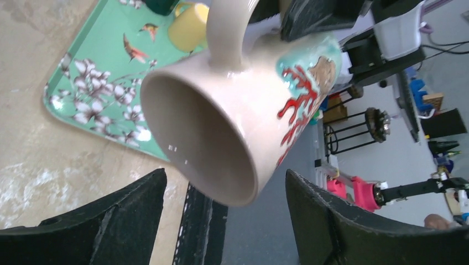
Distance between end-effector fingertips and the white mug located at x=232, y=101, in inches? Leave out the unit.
2.3
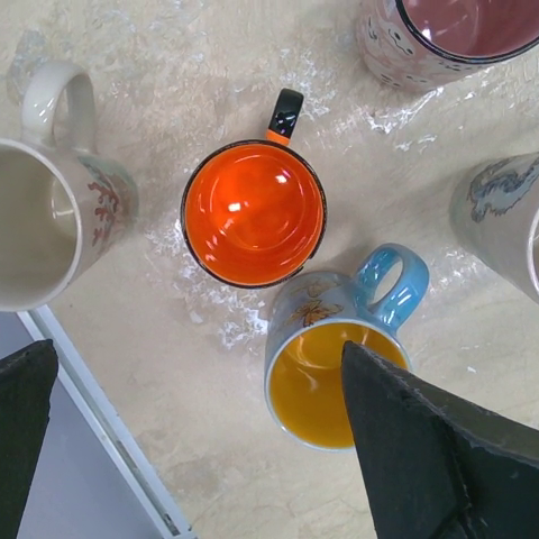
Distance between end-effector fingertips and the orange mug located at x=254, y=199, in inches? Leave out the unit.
9.1
